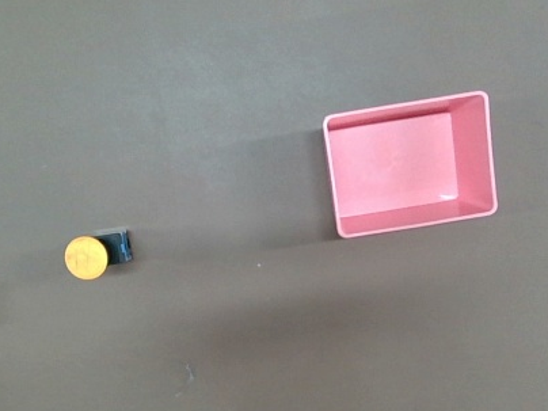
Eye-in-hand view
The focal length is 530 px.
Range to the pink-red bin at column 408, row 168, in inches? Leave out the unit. 21.1
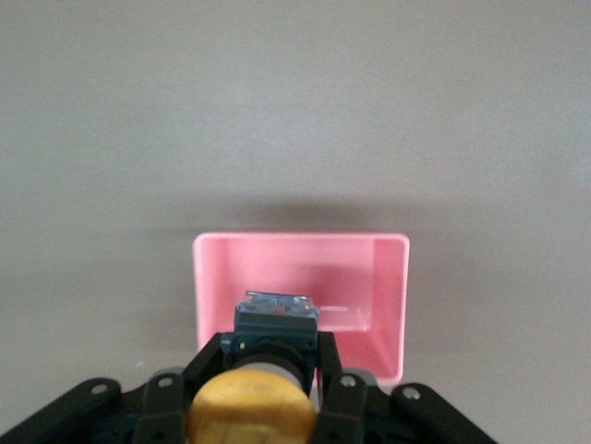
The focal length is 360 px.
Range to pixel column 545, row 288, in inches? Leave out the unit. 12.5
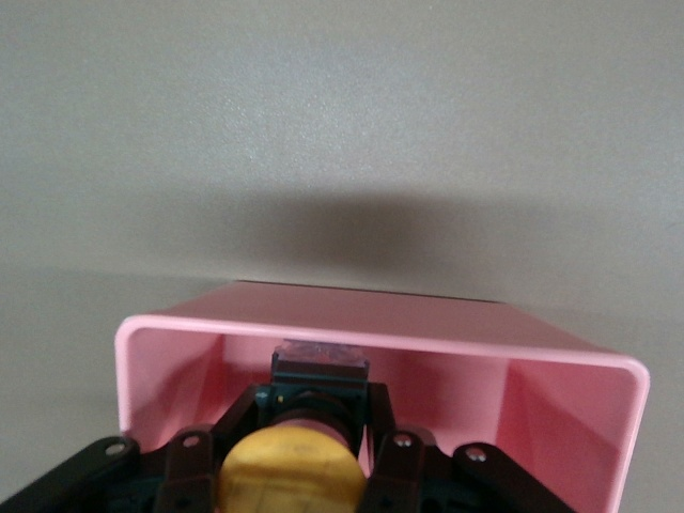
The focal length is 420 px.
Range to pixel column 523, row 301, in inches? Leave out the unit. 7.1
